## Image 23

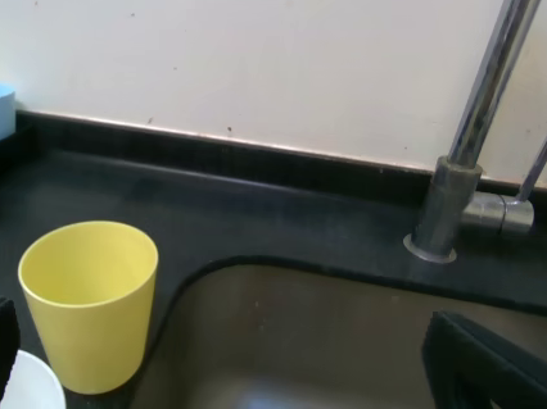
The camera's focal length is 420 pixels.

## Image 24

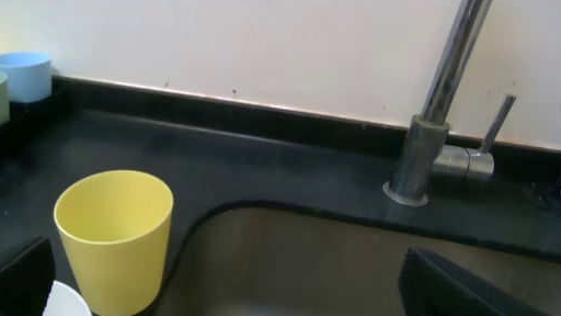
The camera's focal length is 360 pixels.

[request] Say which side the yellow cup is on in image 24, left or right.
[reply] left
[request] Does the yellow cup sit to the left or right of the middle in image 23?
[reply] left
